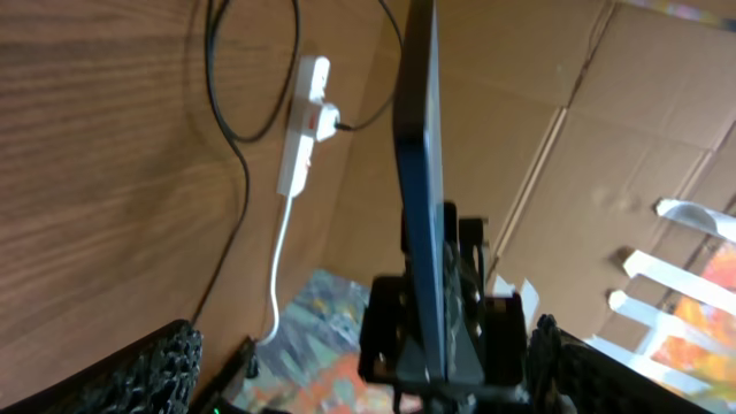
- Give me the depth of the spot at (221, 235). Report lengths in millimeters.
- The depth is 447 millimeters.
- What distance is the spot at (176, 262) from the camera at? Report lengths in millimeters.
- Depth: 377 millimeters.
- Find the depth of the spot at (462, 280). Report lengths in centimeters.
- 21.8 centimeters, roughly.
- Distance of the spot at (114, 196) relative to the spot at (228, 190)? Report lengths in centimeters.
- approx 15.9 centimeters
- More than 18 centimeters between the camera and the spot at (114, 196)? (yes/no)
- Yes.
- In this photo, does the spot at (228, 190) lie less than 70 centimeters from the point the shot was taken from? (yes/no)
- Yes.
